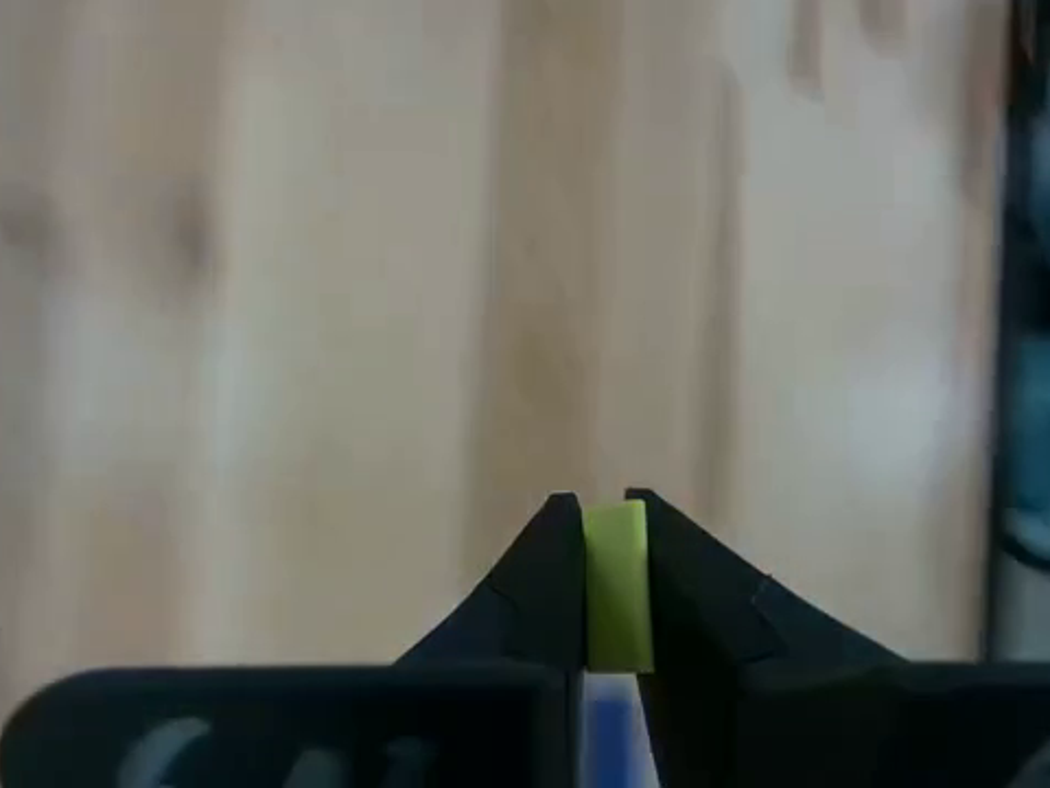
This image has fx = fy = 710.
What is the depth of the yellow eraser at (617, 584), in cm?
9.2
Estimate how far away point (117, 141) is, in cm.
22.5
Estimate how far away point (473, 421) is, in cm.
25.3
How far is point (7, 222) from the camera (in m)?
0.217
